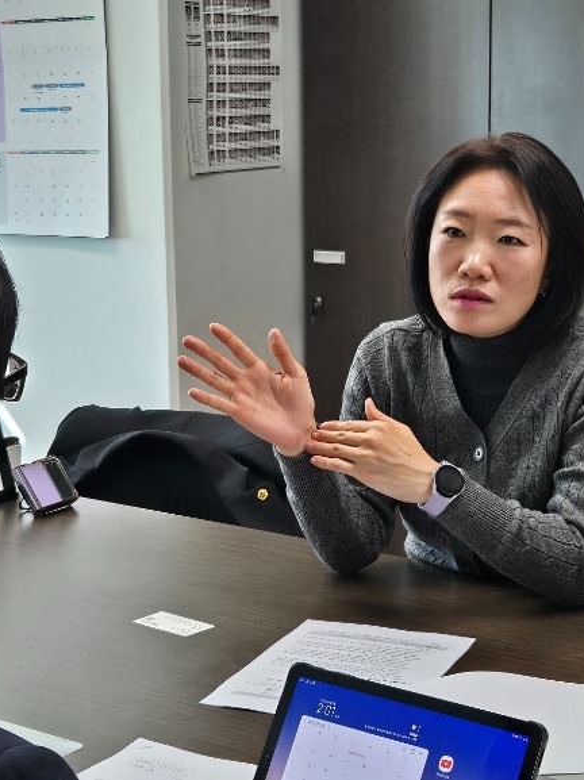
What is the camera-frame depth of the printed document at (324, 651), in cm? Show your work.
Opposite edges: (202, 699), (472, 646)
True size parallel to the image plane ~ 32.2 cm
Size in the image = sqrt((472 - 202)**2 + (699 - 646)**2) = 275 px
Focal length ~ 1350 px
Distance = focal length * true size / size in the image = 1350 * 32.2 / 275 = 158.1 cm
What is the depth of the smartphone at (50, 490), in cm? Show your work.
Opposite edges: (34, 460), (56, 512)
True size parallel to the image plane ~ 9.3 cm
Size in the image = sqrt((56 - 34)**2 + (512 - 460)**2) = 56 px
Distance = focal length * true size / size in the image = 1350 * 9.3 / 56 = 224.2 cm
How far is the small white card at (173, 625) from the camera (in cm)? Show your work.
Opposite edges: (133, 620), (214, 626)
True size parallel to the image plane ~ 10.3 cm
Size in the image = sqrt((214 - 133)**2 + (626 - 620)**2) = 81 px
Distance = focal length * true size / size in the image = 1350 * 10.3 / 81 = 171.7 cm
